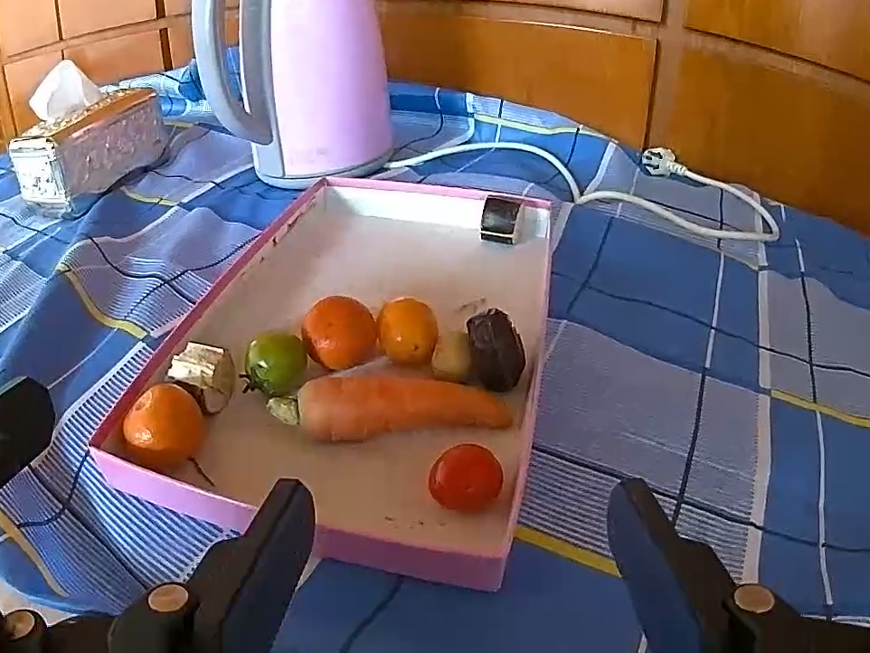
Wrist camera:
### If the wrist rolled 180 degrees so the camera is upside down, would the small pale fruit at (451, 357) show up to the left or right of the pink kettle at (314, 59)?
Left.

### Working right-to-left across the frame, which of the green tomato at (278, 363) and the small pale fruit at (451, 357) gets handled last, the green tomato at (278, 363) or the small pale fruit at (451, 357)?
The green tomato.

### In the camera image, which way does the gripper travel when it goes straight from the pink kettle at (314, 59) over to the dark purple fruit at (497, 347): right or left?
Right.

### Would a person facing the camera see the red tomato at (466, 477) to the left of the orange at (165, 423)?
Yes.

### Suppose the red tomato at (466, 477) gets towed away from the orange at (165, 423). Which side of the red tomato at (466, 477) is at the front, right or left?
Right.

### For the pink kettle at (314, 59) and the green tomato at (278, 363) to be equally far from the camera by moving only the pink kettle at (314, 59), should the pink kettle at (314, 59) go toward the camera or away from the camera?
Toward the camera.

